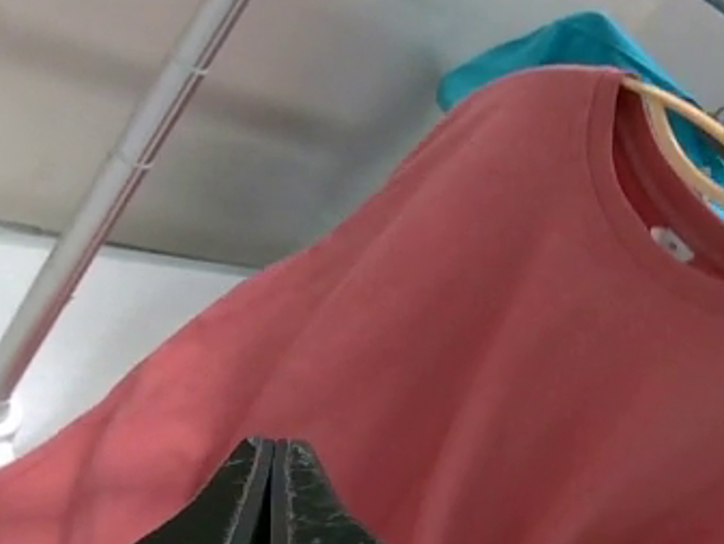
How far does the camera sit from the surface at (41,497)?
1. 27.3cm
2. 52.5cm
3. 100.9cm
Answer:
2
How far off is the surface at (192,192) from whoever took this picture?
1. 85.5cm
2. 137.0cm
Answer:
1
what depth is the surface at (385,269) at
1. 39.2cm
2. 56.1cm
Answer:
2
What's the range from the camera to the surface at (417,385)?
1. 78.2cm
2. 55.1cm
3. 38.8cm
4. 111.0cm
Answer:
2
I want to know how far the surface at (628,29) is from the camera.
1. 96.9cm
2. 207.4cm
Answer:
1
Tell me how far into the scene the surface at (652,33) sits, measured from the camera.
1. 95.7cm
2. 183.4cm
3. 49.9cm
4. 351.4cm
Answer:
1
